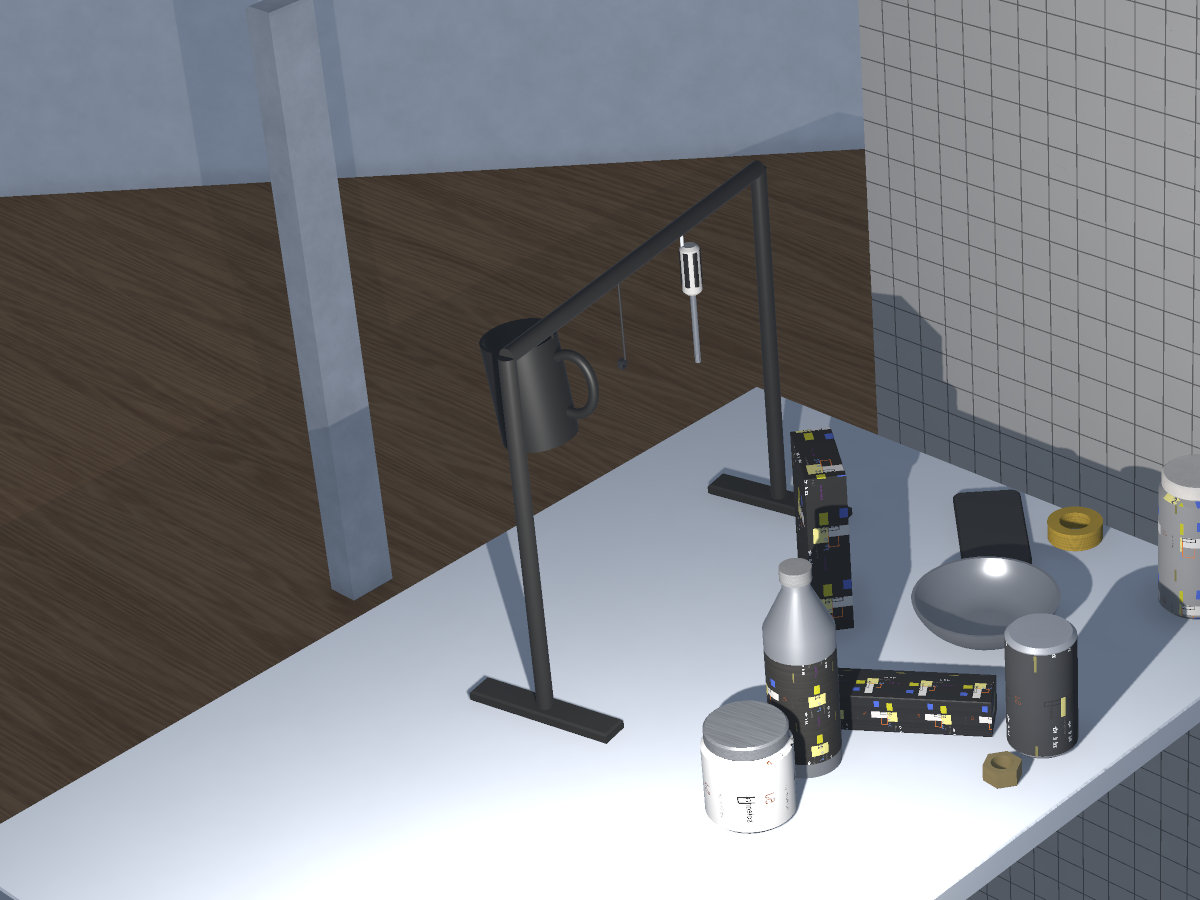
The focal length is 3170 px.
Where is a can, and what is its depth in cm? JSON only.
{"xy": [1041, 685], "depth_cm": 287.9}
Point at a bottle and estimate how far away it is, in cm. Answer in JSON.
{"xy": [804, 670], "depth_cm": 286.9}
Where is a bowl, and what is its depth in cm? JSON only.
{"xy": [982, 599], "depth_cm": 315.1}
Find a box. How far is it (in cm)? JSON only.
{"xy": [823, 519], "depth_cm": 307.2}
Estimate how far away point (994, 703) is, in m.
2.971
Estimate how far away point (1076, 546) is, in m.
3.223
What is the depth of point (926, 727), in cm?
296.9
